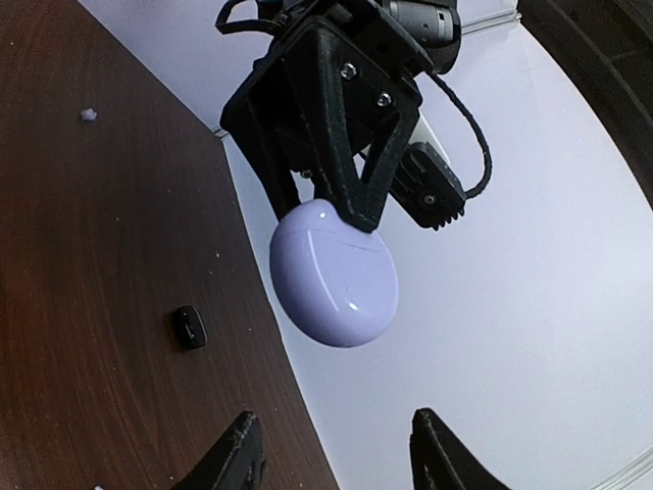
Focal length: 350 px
Is the spot at (82,61) less than 7 in from the camera? (Y/N)
Answer:
N
Check whether the spot at (192,94) lies at a greater depth than the spot at (342,189). (Y/N)
Answer:
Y
Say whether the spot at (452,326) sits closer to the lens than the spot at (288,44) does. (Y/N)
Answer:
N
Find which of the spot at (77,351) and the spot at (526,78) lies farther from the camera. Reply in plain English.
Answer:
The spot at (526,78) is further away.
